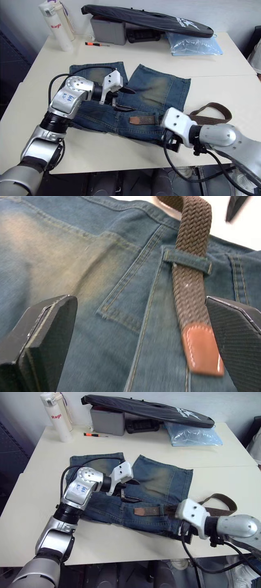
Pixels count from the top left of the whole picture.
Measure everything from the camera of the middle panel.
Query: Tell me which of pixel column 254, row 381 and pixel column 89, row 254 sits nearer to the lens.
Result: pixel column 254, row 381
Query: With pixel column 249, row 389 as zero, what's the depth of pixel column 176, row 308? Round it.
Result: approx. 10 centimeters
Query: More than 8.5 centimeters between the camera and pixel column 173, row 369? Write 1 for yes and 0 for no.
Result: 1
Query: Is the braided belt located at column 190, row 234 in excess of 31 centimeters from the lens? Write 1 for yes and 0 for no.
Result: 0
